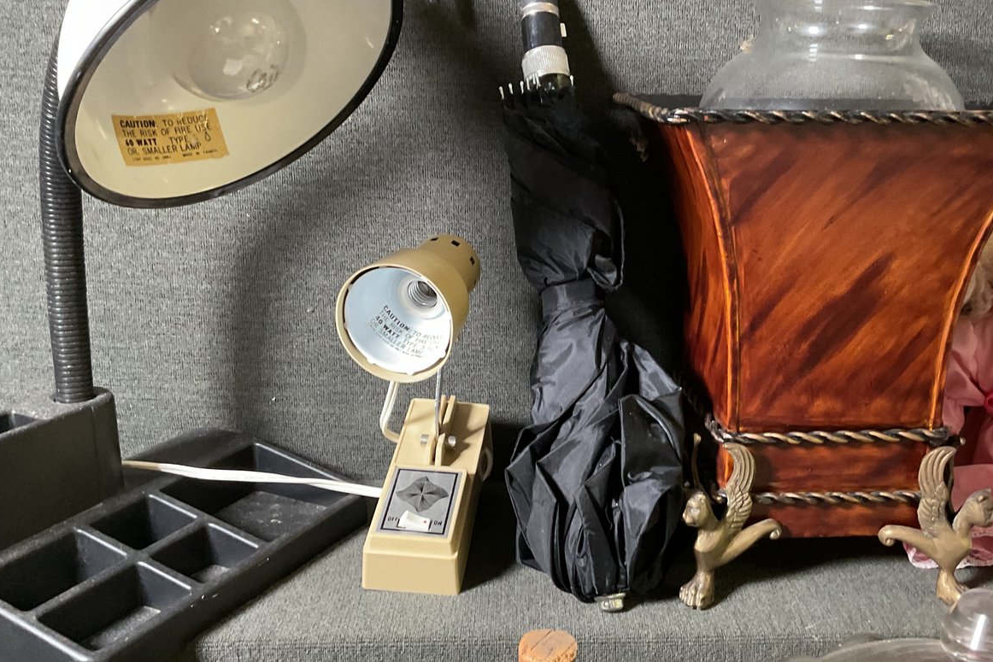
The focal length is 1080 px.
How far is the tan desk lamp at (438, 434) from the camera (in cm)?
64.5
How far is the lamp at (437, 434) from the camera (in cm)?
64.5
